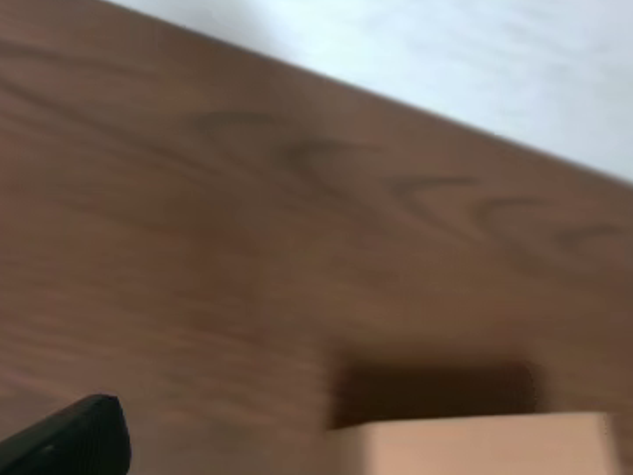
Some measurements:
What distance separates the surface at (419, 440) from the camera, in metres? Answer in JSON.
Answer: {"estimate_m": 0.373}
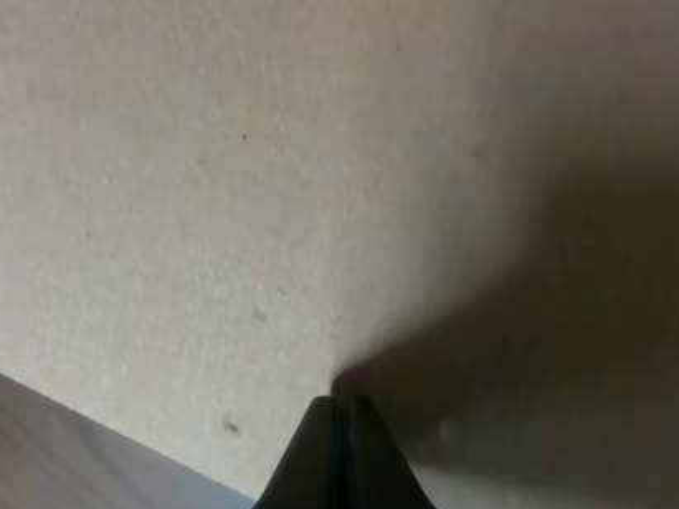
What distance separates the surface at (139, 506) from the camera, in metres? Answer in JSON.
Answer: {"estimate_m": 0.257}
